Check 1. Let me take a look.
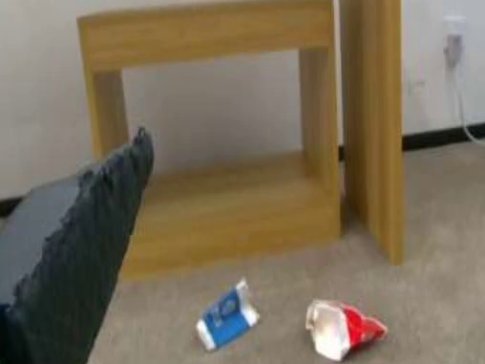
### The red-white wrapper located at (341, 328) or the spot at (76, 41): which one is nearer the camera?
red-white wrapper located at (341, 328)

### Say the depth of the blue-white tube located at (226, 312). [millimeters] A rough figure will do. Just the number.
936

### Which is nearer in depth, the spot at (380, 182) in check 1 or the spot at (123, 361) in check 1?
spot at (123, 361) in check 1

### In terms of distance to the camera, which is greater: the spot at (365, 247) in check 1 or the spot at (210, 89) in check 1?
spot at (210, 89) in check 1

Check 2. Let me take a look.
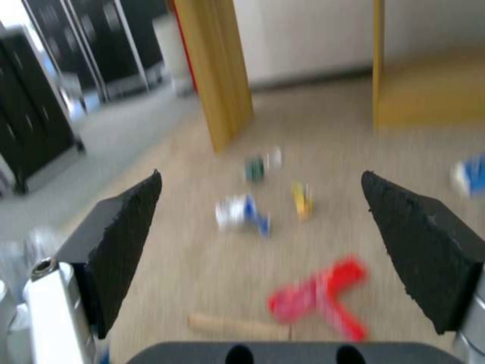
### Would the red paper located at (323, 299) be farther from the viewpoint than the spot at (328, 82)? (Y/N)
N

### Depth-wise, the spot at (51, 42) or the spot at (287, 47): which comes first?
spot at (287, 47)

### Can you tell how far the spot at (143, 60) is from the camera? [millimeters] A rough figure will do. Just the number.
2594

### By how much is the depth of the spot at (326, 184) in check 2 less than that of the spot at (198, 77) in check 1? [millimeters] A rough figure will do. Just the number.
778

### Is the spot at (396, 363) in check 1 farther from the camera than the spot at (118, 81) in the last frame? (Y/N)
N

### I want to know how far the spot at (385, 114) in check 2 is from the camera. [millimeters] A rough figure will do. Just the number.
889

